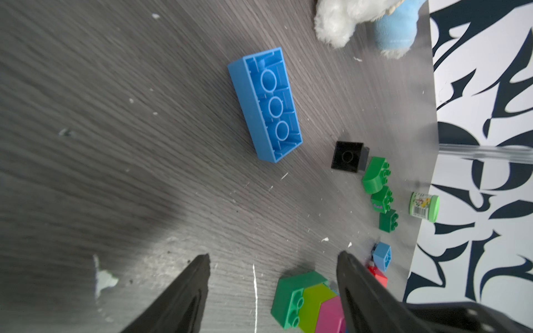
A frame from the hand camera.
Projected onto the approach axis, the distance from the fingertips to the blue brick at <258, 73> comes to 6.3 centimetres.
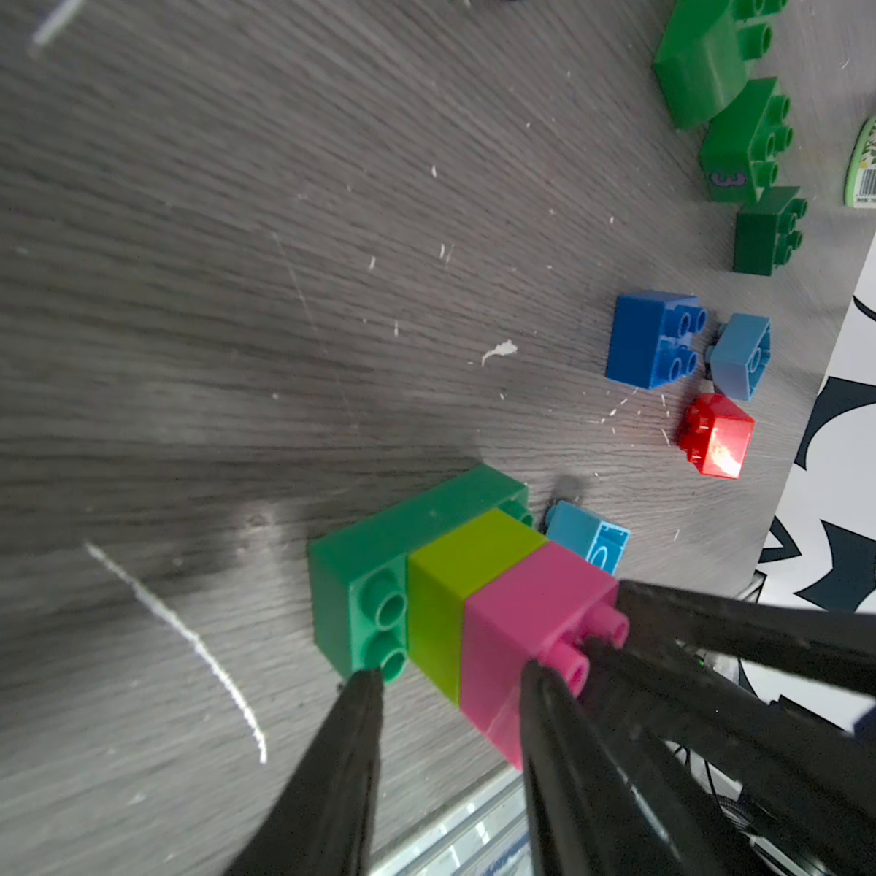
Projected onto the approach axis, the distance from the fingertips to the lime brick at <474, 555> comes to 2.8 centimetres.
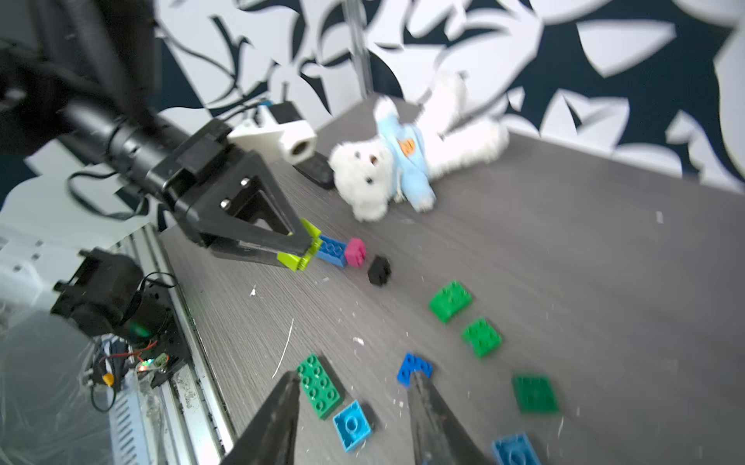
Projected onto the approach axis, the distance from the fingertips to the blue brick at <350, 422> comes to 11.0 centimetres.
